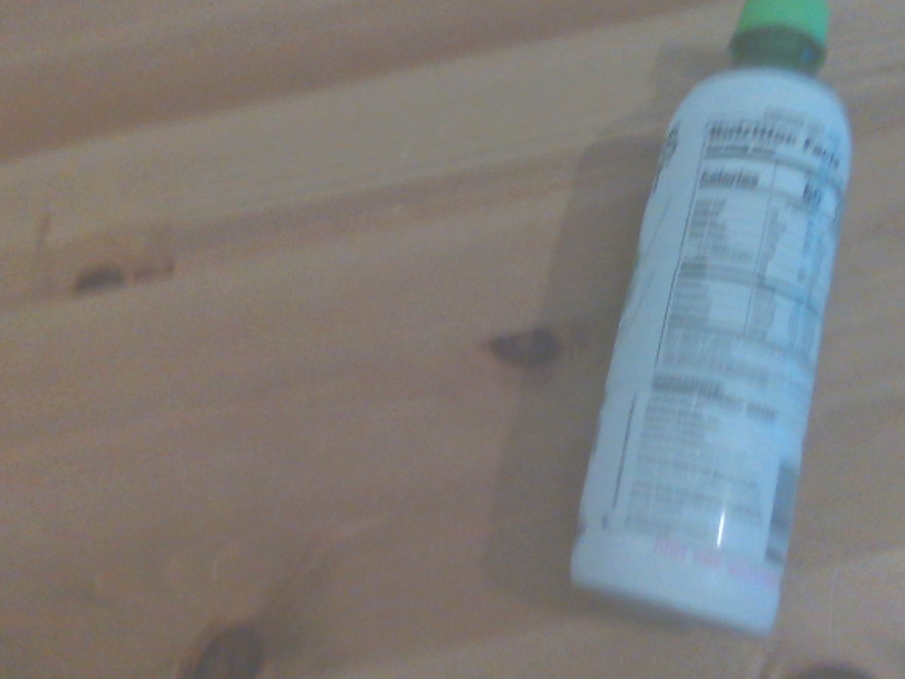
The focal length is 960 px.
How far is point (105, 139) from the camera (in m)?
0.375
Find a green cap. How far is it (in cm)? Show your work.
Pixel: (784, 3)
Edges: (745, 4), (827, 17)
Span in pixels = √((827 - 745)² + (17 - 4)²) = 83 px
True span ≈ 2.7 cm
Distance from the camera = focal length · true span / span in pixels = 960 · 2.7 / 83 = 31.2 cm
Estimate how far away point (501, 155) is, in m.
0.362
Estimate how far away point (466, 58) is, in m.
0.372
